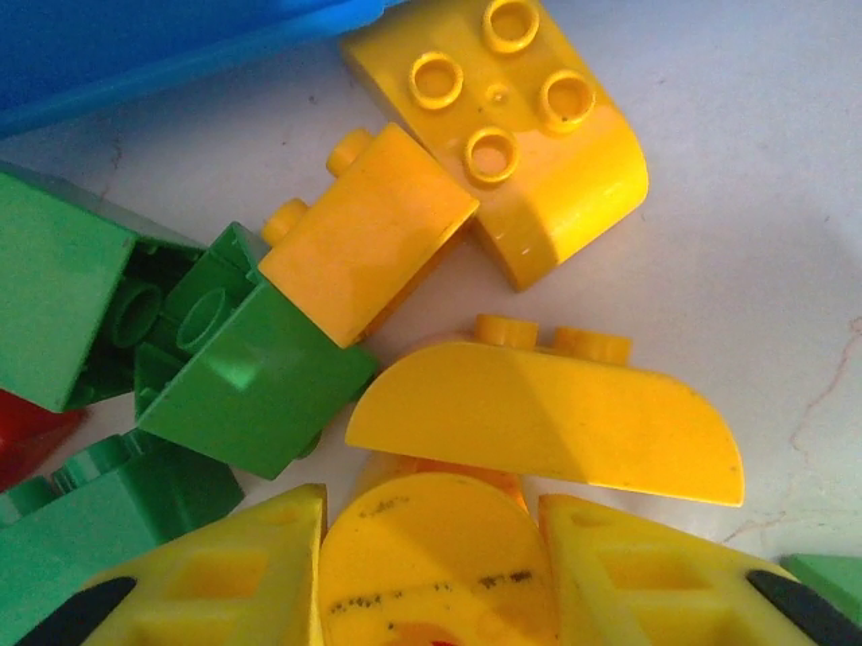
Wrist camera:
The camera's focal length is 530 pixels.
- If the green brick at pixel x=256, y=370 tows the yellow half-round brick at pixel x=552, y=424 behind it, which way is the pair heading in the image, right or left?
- left
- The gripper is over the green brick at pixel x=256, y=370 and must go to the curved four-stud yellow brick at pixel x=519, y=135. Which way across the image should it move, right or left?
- right
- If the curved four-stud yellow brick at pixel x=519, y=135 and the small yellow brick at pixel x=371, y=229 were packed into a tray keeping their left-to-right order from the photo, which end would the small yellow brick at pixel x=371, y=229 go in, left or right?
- left
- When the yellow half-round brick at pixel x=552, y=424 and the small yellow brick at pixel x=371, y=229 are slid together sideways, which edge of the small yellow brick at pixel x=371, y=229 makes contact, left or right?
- right
